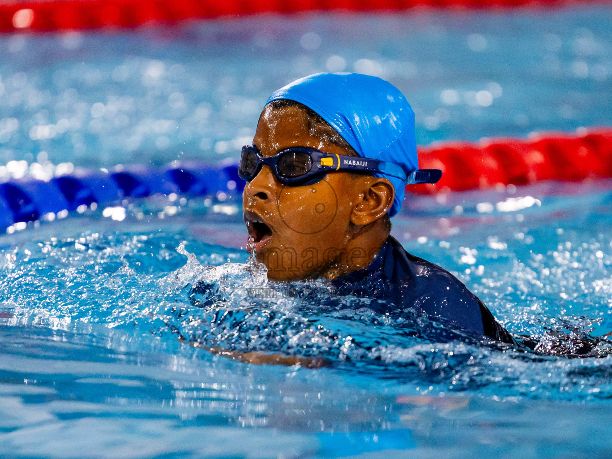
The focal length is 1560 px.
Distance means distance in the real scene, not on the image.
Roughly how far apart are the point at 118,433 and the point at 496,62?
11766mm

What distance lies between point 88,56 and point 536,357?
1060 centimetres

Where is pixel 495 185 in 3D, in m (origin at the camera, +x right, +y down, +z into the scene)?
(1.11, -0.26, 9.17)

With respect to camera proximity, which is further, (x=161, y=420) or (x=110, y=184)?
(x=110, y=184)

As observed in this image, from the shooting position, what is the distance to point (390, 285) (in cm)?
424

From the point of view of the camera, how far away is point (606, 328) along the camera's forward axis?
17.7ft

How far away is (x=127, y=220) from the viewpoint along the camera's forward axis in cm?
754

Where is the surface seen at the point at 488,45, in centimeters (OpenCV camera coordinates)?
(181, -183, 1544)

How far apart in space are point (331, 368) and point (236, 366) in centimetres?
24

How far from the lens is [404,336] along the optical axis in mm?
4030

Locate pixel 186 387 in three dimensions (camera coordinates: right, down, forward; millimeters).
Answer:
(-281, 370, 3654)

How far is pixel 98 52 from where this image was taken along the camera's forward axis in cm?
1427

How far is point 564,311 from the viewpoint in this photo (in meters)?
5.75

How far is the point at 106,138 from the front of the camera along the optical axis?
1059 centimetres

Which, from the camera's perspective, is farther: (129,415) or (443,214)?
(443,214)

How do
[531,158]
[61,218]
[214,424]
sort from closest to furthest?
[214,424], [61,218], [531,158]

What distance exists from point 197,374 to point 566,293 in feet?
8.82

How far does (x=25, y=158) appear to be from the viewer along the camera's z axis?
31.7ft

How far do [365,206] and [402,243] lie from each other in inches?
113

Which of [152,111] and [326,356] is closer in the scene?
[326,356]

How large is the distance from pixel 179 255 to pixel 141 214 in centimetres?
161

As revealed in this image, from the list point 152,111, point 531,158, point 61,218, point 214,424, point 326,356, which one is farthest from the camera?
point 152,111

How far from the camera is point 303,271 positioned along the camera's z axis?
427 centimetres
